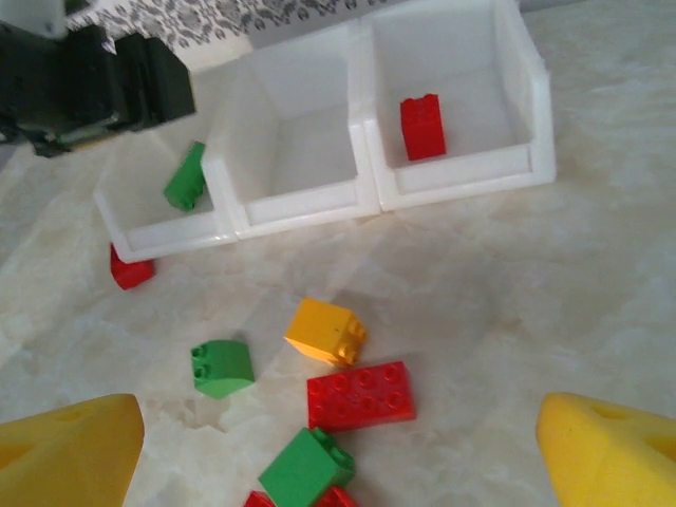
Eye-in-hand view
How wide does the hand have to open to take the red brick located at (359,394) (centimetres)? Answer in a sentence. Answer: From the image, the width of the red brick located at (359,394) is estimated at 3.5 cm.
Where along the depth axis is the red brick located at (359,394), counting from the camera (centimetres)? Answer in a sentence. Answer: The camera sees the red brick located at (359,394) at a depth of 24.9 cm.
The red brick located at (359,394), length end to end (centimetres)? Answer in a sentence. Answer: The maximum extent of the red brick located at (359,394) is roughly 6.3 cm.
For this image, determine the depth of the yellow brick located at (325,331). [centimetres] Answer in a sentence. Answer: The yellow brick located at (325,331) appears at a camera distance of 26.7 cm.
